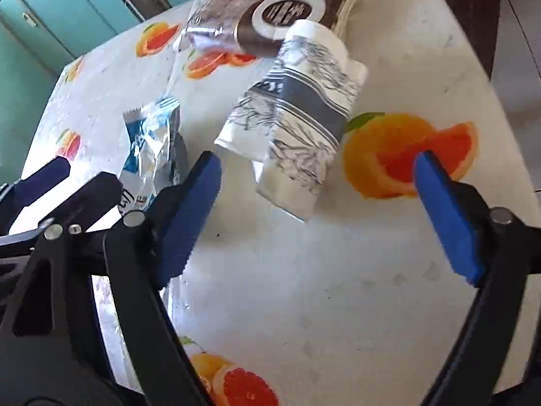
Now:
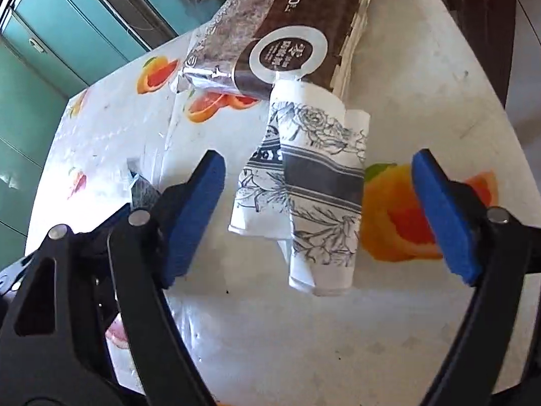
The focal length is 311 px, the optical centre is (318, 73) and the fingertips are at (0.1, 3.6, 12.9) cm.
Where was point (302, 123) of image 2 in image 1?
[308, 54]
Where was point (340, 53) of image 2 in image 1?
[337, 14]
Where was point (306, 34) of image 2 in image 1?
out of view
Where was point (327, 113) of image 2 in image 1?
[331, 53]
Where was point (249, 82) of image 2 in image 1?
[251, 39]
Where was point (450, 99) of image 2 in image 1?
[436, 60]
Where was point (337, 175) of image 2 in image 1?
[329, 109]
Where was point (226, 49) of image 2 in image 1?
[230, 10]
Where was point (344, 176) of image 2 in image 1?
[335, 113]
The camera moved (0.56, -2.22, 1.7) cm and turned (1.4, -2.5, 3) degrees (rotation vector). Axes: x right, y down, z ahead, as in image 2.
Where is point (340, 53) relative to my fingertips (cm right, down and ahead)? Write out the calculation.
Same point in image 1: (337, 14)
Lens distortion: small
Corrected for the turn = (337, 14) rotated by (-1.4, 2.5, -3) degrees = (348, 20)
Parallax in y = 20 − 53 = -33 px
Pixels from centre = 20 − 73 = -53 px
Depth = (focal length × move down − pixels from centre × move ahead) ÷ parallax = (311 × (-2.22) − (-53) × 1.7) ÷ (-33) = (-690.42 − (-90.1)) ÷ (-33) = -600.32 ÷ (-33) = 18.2 cm
Right of the camera = (x − centre x) × depth ÷ focal length = (340 − 318) × 18.2 ÷ 311 = 1.3 cm
Down from the camera = (y − centre y) × depth ÷ focal length = (53 − 73) × 18.2 ÷ 311 = -1.2 cm
Offset = (right, down, depth) − fingertips = (1.3, -1.2, 18.2) − (0.1, 3.6, 12.9) = (1.2, -4.8, 5.3) cm
Is that point where the fingertips would close? no
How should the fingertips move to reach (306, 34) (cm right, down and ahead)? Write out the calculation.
Same point in image 1: out of view, so can't triangulate
Depth ≈ 19.4 cm
Right of the camera = (x − centre x) × depth ÷ focal length = (306 − 318) × 19.4 ÷ 311 = -0.7 cm
Down from the camera = (y − centre y) × depth ÷ focal length = (34 − 73) × 19.4 ÷ 311 = -2.4 cm
Offset = (right, down, depth) − fingertips = (-0.7, -2.4, 19.4) − (0.1, 3.6, 12.9) = (-0.8, -6.0, 6.5) cm
Is that point where the fingertips would close? no
